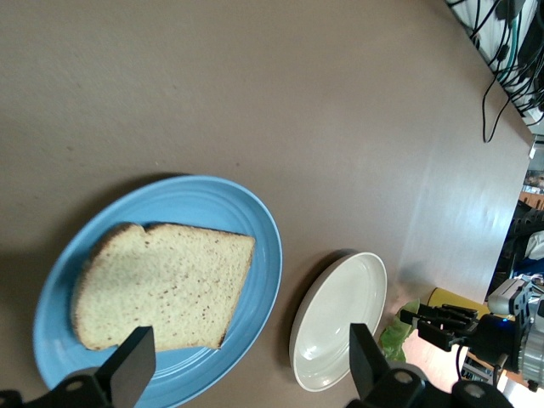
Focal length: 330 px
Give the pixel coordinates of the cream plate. (340,323)
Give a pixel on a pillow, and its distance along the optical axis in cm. I can't answer that: there isn't a pillow in the photo.
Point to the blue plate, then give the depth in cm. (268,255), 33 cm
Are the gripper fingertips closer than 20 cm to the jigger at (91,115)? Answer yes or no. I can't see the jigger here.
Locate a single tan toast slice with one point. (161,285)
